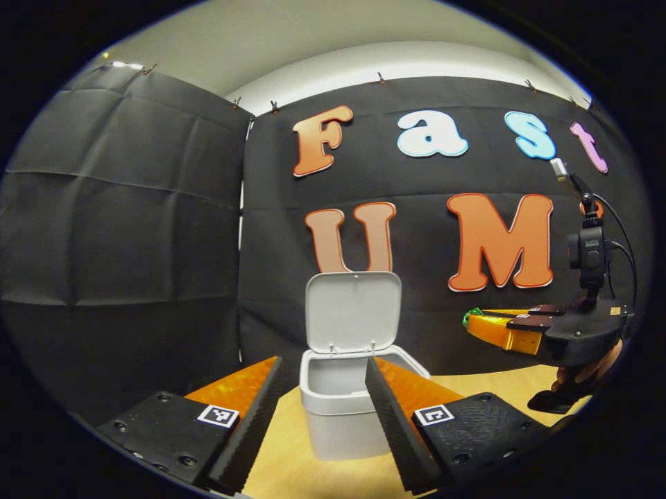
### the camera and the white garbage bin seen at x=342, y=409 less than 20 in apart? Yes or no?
yes

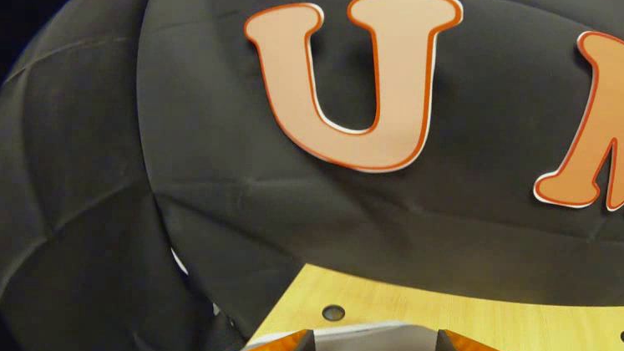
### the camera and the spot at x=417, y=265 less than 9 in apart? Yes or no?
no

